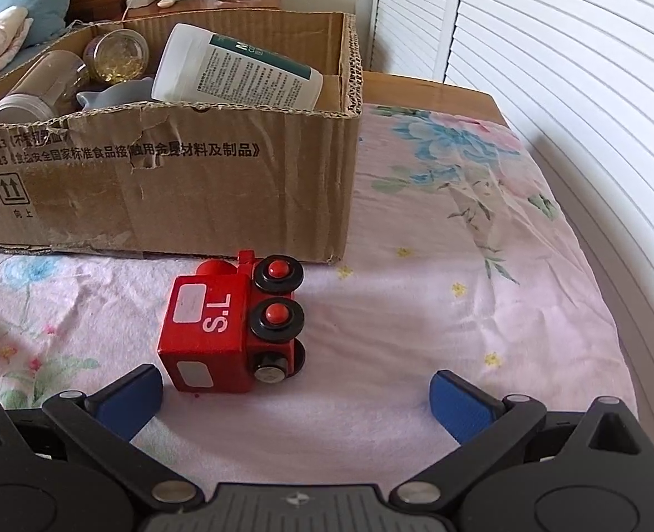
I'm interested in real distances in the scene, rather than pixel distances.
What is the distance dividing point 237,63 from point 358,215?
0.337 ft

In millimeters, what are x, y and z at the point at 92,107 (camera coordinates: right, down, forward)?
(-131, -91, 196)

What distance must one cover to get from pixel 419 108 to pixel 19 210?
313 millimetres

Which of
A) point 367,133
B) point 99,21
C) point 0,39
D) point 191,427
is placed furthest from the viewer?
point 99,21

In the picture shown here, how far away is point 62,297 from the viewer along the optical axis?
16.9 centimetres

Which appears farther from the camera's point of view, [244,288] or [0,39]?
[0,39]

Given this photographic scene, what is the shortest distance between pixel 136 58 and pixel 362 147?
18.9 centimetres

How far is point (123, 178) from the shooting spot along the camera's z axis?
0.508ft

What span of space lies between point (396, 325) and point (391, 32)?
1192 millimetres

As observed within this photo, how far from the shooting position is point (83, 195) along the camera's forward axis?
0.526 ft

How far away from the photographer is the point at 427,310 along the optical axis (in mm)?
180

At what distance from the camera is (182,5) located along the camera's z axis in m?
0.959

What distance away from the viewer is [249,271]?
0.155m

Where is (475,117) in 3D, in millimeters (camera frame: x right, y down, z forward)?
(137, -135, 344)

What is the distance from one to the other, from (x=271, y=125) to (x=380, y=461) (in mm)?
123

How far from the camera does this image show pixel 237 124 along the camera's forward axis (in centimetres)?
14.0

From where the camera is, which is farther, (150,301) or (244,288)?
(150,301)

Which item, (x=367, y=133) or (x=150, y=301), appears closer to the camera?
(x=150, y=301)

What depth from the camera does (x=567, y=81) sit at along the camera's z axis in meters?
0.371

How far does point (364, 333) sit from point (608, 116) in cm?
34.8

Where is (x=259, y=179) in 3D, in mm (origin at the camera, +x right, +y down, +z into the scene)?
(-26, -33, 156)

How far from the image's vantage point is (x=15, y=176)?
5.92 inches

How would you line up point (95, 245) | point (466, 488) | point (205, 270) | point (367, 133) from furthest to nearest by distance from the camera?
point (367, 133), point (95, 245), point (205, 270), point (466, 488)
